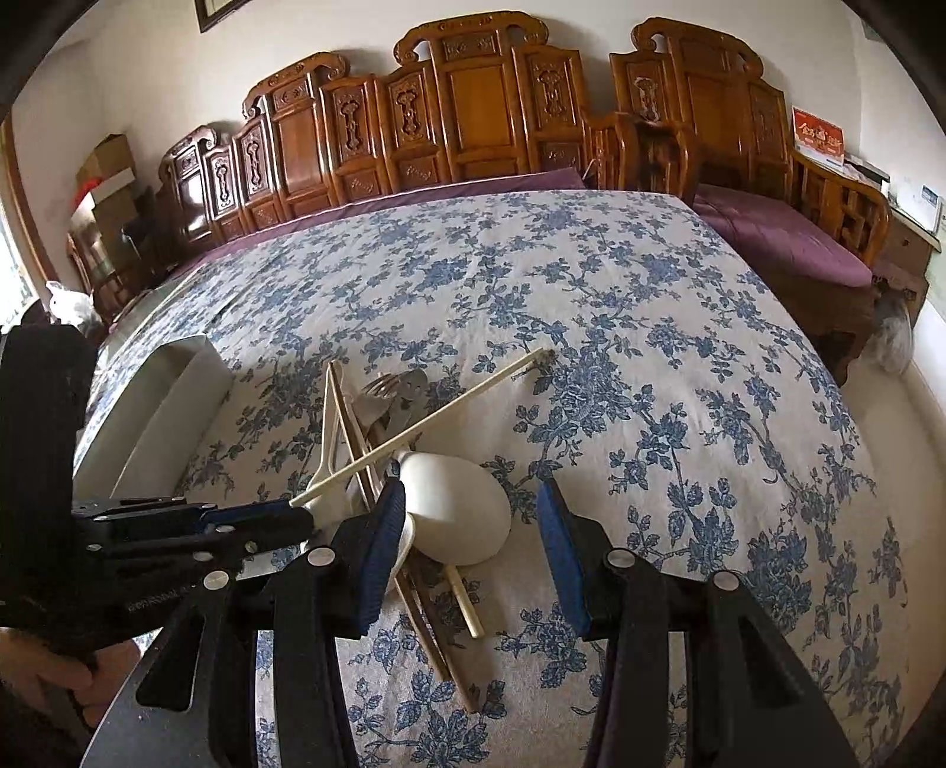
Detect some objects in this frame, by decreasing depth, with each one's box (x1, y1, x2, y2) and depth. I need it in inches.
1. carved wooden sofa: [159, 11, 696, 255], 34.7 in
2. white ladle: [398, 451, 511, 639], 6.4 in

